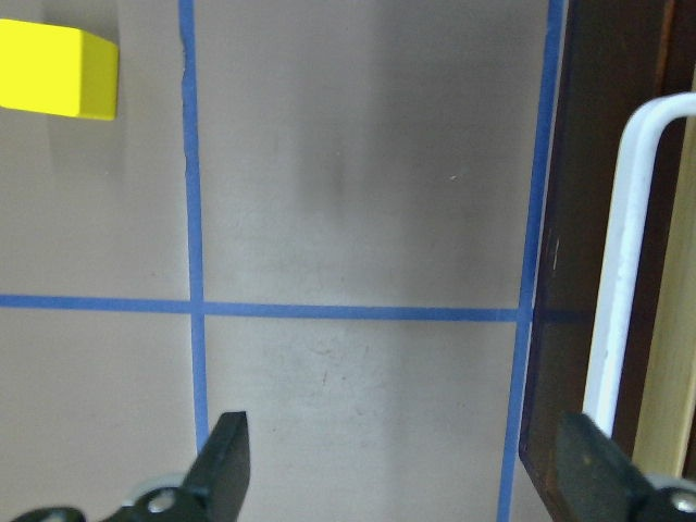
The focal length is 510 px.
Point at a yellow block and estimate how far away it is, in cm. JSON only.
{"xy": [59, 70], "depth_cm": 29.5}
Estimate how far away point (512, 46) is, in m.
0.334
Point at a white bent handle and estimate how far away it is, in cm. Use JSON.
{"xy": [644, 129], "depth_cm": 18.3}
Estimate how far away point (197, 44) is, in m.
0.338
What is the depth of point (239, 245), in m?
0.371
